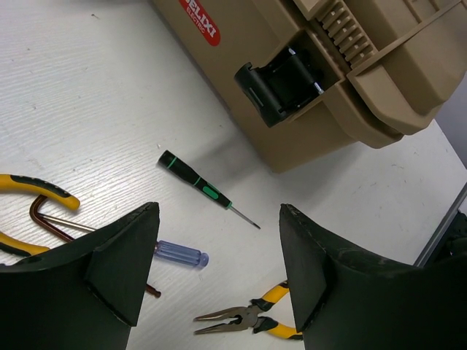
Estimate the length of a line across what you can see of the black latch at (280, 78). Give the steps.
Physical size: about 4.8 cm
Edges: (269, 63), (300, 107)
Size in the image = sqrt((300 - 269)^2 + (107 - 63)^2) = 54 px
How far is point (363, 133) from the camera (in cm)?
23.3
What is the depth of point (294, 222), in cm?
11.5
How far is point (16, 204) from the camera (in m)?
0.251
